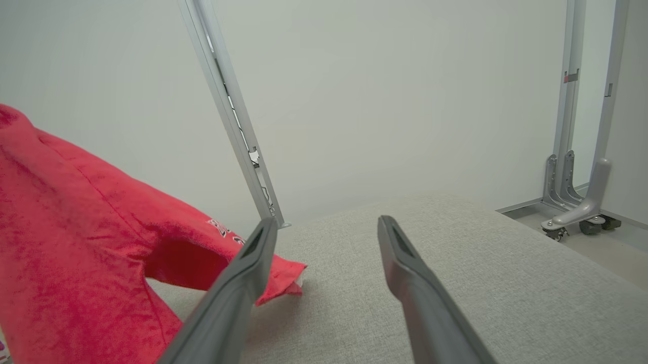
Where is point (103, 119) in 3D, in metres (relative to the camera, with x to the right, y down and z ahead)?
(-0.579, -0.216, 0.635)

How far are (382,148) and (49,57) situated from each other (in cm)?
90.3

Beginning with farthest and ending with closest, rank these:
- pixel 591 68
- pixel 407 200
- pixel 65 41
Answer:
pixel 591 68, pixel 65 41, pixel 407 200

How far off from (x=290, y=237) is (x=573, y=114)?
3.322ft

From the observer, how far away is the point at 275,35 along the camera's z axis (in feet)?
2.099

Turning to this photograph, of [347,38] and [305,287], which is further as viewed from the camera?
[347,38]

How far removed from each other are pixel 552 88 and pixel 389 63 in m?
0.564

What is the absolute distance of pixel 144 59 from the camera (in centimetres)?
61.1

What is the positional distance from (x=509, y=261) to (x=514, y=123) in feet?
2.437

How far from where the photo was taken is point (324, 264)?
0.355 metres

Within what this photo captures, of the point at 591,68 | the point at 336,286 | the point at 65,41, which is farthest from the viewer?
the point at 591,68

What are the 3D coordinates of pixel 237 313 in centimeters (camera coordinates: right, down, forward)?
(-2.4, 3.2, 7.0)

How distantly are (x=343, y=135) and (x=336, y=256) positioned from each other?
18.61 inches

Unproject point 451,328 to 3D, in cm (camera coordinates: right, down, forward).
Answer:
(3.3, 3.3, 6.3)

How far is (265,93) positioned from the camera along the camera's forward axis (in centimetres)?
68.2

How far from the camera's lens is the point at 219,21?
614 mm

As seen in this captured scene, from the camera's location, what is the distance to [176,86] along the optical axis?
642 mm

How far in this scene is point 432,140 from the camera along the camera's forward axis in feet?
2.575

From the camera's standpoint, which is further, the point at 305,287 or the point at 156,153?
the point at 156,153

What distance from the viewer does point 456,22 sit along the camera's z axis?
2.222ft

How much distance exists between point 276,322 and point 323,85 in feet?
2.047

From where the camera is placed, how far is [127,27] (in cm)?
58.3
